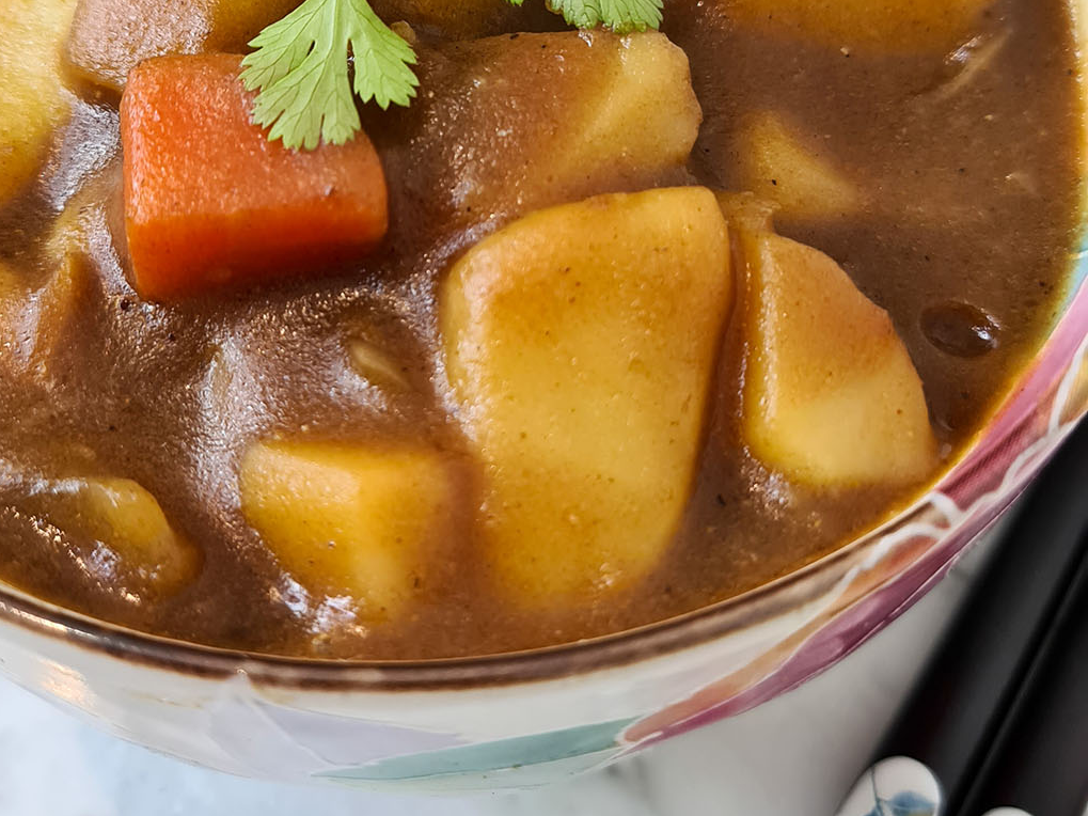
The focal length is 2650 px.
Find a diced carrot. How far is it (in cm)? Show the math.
Location: (234, 184)
Endpoints: (122, 132), (374, 246)
Span in pixels = √((374 - 122)² + (246 - 132)²) = 277 px
Physical span ≈ 2.9 cm
Distance from the camera = focal length × physical span / span in pixels = 2650 × 2.9 / 277 = 27.7 cm
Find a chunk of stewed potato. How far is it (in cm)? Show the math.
Location: (587, 380)
Endpoints: (549, 603), (618, 195)
Span in pixels = √((618 - 549)² + (603 - 195)²) = 414 px
Physical span ≈ 4.2 cm
Distance from the camera = focal length × physical span / span in pixels = 2650 × 4.2 / 414 = 26.9 cm
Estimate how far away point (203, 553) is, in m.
0.269
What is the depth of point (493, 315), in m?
0.270
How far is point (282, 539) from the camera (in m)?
0.268
